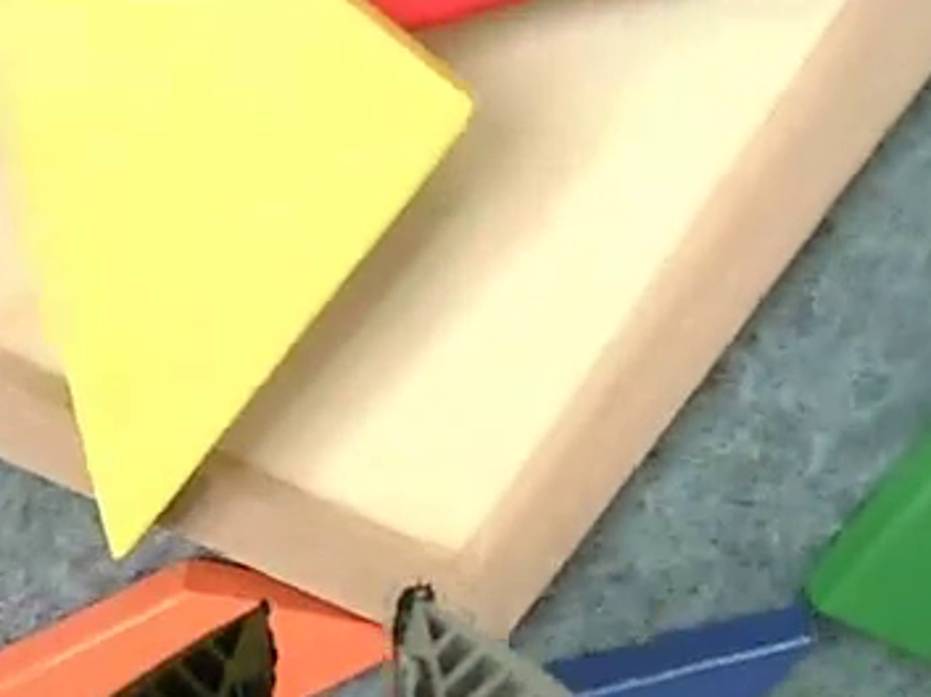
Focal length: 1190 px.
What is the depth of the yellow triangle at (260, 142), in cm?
12.6
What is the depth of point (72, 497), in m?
0.161
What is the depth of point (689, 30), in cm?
13.3
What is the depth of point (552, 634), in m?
0.177
